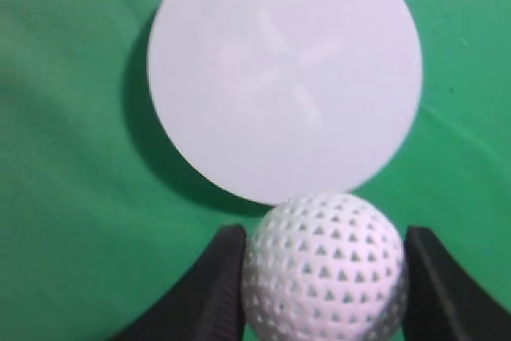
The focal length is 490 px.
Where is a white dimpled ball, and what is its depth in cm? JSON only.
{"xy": [325, 268], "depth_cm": 9.9}
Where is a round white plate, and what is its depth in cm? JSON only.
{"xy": [285, 58], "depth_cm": 21.7}
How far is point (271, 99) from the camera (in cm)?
21.7
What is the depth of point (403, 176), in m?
0.220
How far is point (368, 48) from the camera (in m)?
0.216
